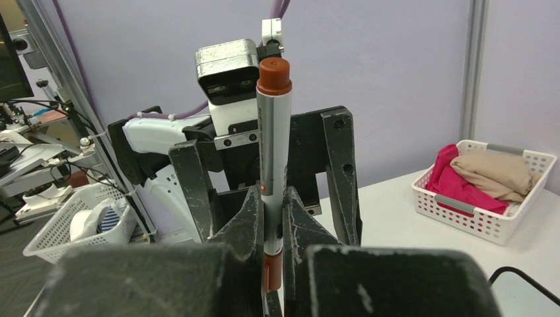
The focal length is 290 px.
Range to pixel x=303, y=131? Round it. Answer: 21 cm.
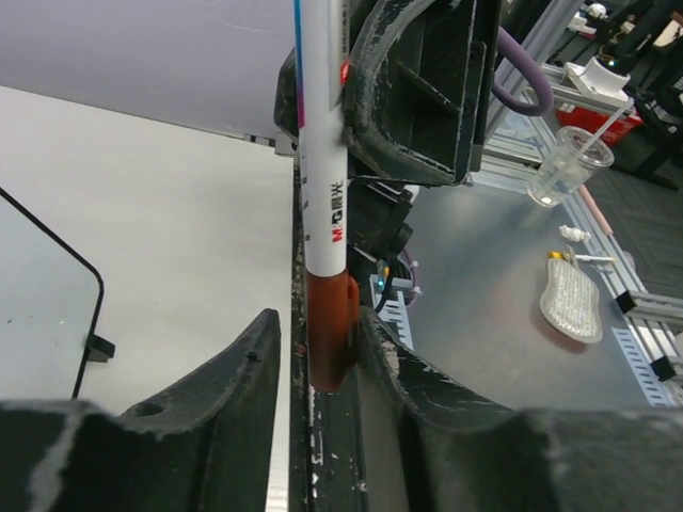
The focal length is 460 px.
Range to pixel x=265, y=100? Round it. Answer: 73 cm.
